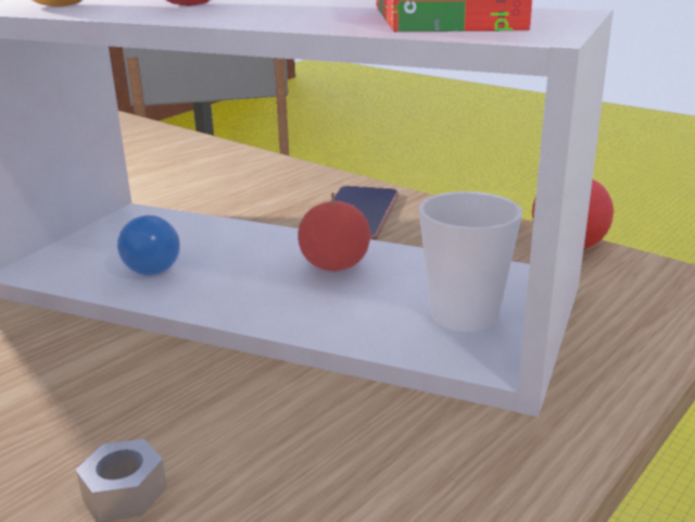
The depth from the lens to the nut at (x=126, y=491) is 15 inches.
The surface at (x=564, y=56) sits 14 inches from the camera.
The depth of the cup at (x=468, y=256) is 19 inches.
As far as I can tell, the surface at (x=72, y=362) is 21 inches from the camera.
